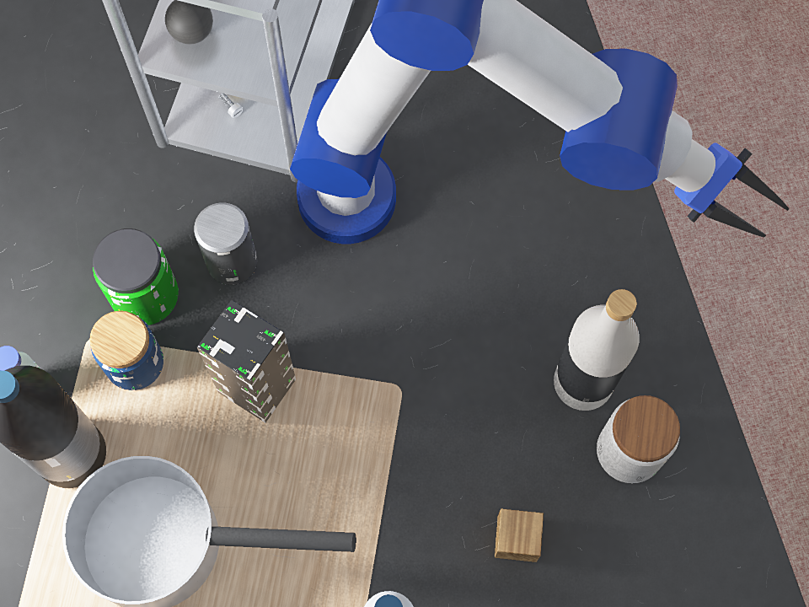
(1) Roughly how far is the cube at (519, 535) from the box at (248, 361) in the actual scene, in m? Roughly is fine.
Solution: around 0.4 m
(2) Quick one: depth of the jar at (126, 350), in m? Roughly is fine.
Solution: around 1.6 m
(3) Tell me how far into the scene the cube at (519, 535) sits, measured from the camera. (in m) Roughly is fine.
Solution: around 1.6 m
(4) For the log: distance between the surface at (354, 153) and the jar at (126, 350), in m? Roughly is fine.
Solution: around 0.4 m
